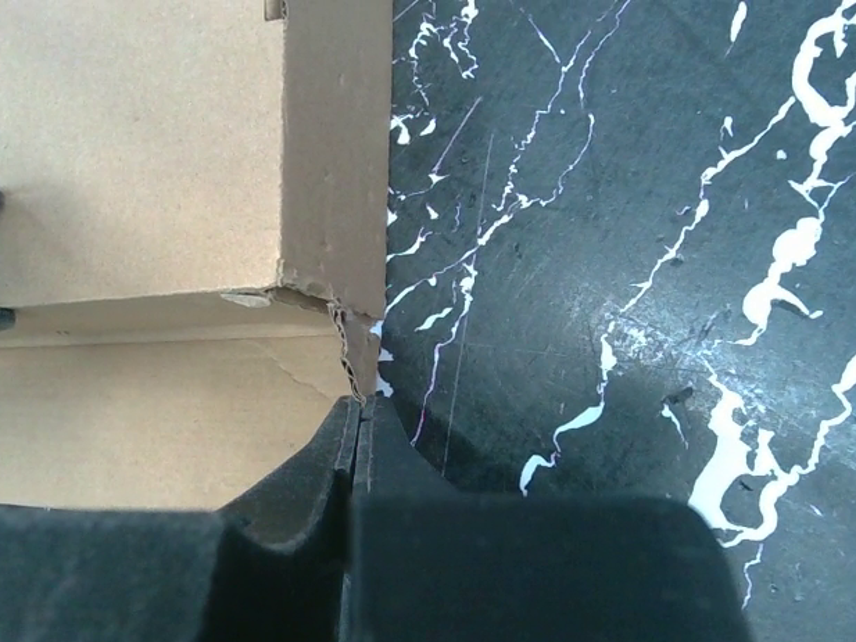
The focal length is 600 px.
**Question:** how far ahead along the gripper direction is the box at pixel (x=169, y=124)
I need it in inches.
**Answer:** 1.8 in

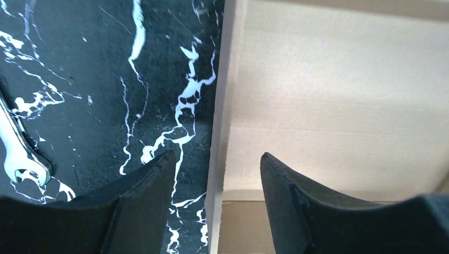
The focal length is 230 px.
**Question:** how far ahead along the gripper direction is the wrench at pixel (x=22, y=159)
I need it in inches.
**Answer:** 0.7 in

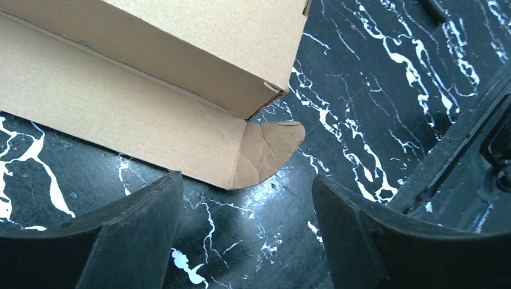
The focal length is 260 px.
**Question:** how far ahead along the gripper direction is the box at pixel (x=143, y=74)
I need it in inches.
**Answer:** 3.0 in

